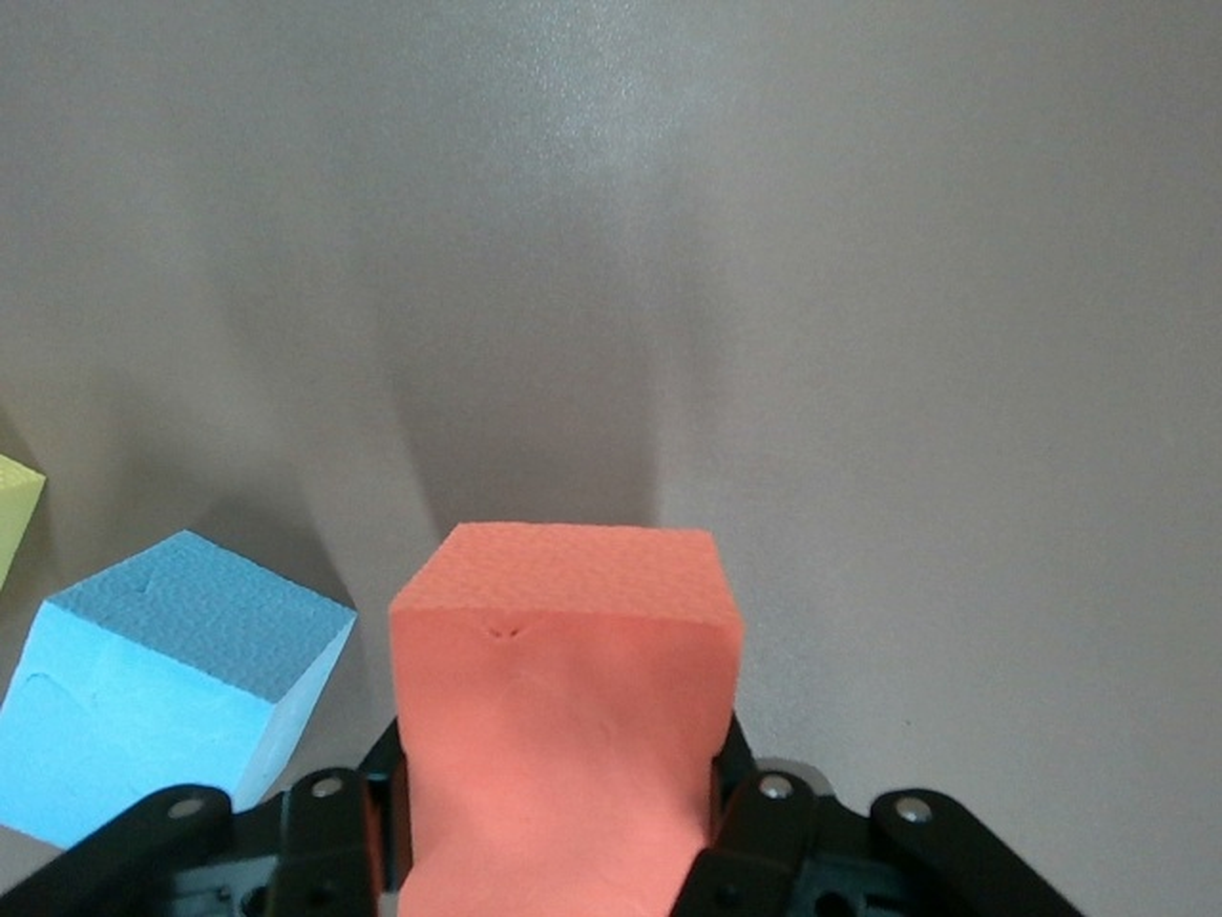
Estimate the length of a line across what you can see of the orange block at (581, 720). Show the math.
True size ≈ 5.5 cm
Edge pixels: (400, 720), (728, 720)
Size in the image = 728 − 400 = 328 px
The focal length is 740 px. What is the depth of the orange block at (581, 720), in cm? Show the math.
Distance from the camera = focal length × true size / size in the image = 740 × 5.5 / 328 = 12.4 cm
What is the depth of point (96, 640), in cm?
17.3
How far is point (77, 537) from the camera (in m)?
0.230
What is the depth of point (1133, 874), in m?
0.252
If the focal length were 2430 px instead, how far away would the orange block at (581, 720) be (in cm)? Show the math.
Distance from the camera = focal length × true size / size in the image = 2430 × 5.5 / 328 = 40.7 cm
